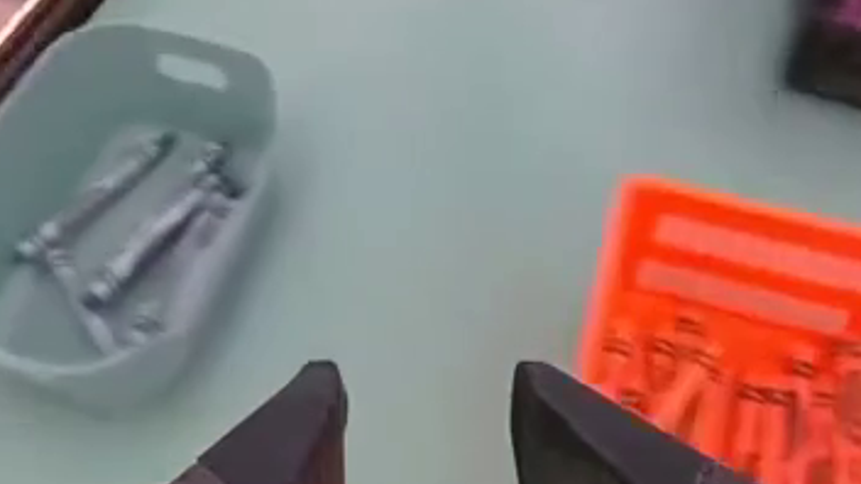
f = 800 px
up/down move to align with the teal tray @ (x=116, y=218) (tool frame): Down 51 mm.
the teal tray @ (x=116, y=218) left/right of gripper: Left.
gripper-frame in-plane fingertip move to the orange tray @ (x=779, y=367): Right 159 mm; down 91 mm.
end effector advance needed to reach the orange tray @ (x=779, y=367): 186 mm.
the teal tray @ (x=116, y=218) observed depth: 371 mm.
